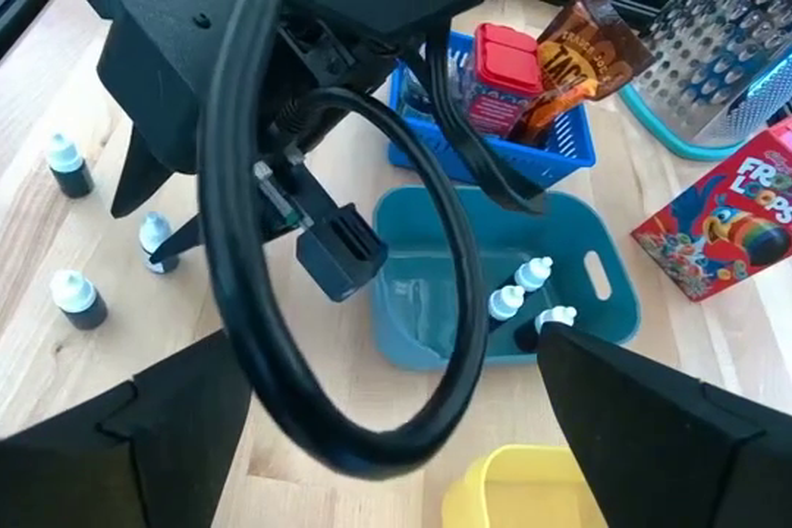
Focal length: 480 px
Prompt: Sweeping your eyes across from the right edge, would the blue basket at <552, 163> be seen after or before the midpoint?
Response: before

Prompt: Turn this picture through a half turn: is the blue basket at <552, 163> then on the left or right of it?
Response: left

